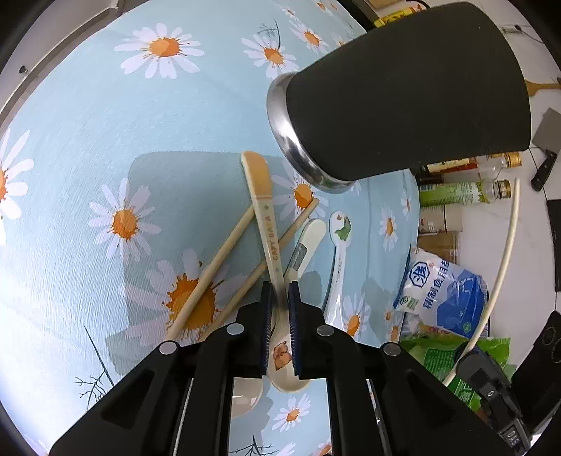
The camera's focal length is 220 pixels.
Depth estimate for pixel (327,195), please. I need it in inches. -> About 6.8 inches from the camera.
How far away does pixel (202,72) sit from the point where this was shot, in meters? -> Its depth is about 0.104 meters.
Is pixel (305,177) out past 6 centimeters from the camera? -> yes
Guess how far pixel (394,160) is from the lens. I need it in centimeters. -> That's 12.3 centimeters.
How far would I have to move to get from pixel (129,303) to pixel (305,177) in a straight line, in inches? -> Best guess: 5.4 inches.
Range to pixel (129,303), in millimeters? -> It's about 79 millimeters away.
